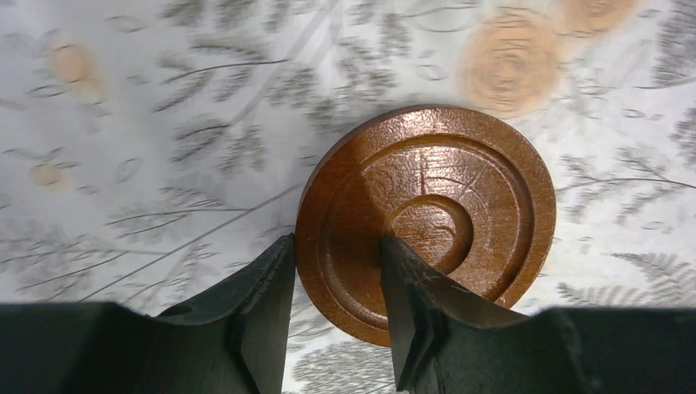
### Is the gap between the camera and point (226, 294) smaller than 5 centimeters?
no

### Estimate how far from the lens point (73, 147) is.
around 12.8 centimeters

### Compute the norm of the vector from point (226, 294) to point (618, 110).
around 16.4 centimeters

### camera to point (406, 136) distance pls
around 13.0 centimeters

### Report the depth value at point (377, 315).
around 15.5 centimeters

